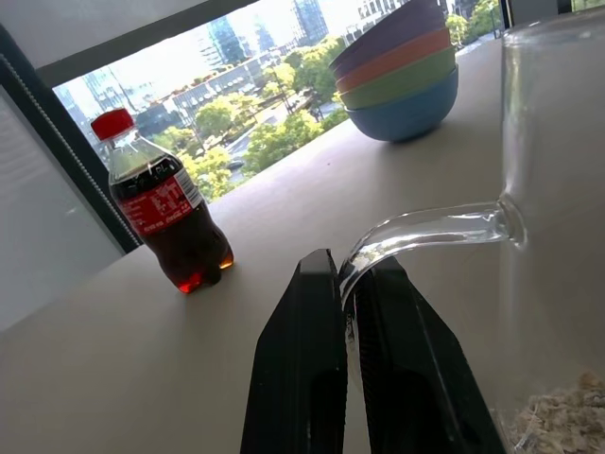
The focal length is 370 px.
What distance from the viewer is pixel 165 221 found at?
295mm

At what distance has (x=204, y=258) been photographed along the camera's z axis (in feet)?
1.02

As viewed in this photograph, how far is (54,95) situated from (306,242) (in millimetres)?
759

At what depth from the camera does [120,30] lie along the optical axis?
77.4 centimetres

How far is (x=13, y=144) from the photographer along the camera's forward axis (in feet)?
2.30

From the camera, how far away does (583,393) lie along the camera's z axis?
0.391ft

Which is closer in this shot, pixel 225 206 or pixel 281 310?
pixel 281 310

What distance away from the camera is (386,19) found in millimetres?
344

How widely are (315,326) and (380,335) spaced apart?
0.01 metres

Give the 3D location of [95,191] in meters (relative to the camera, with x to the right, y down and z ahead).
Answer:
(-0.452, -0.081, 0.802)

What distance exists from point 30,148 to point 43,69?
0.536 feet

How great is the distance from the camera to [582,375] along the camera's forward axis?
0.403 feet

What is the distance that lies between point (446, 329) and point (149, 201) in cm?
26.7

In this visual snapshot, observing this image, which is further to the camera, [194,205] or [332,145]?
[332,145]

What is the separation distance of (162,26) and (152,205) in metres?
0.69

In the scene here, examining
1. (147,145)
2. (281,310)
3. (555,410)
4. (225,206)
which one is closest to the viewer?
(281,310)

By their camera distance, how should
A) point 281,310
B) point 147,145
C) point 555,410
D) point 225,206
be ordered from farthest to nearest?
1. point 225,206
2. point 147,145
3. point 555,410
4. point 281,310

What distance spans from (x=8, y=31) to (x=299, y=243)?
77.6 cm

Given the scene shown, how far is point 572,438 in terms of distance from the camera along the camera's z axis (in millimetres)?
111

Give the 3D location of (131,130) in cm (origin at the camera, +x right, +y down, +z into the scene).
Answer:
(-13.6, -7.7, 29.2)

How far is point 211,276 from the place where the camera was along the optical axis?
31.9 centimetres

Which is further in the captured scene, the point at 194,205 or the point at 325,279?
the point at 194,205

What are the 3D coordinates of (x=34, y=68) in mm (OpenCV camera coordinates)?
(-551, -329, 752)
